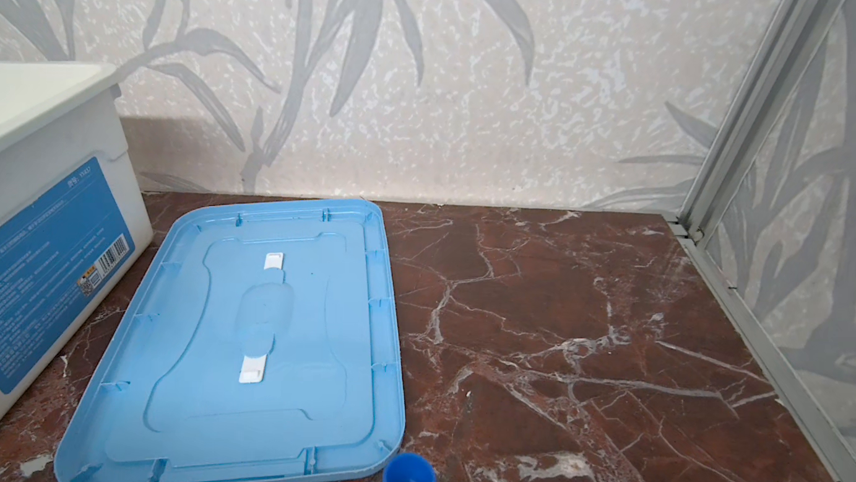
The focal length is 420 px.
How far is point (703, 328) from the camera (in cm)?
38.5
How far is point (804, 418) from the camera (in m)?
0.322
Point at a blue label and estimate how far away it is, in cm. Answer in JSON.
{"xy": [12, 292], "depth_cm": 32.1}
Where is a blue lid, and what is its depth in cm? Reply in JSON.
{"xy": [247, 380], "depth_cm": 34.3}
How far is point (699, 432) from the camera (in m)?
0.313
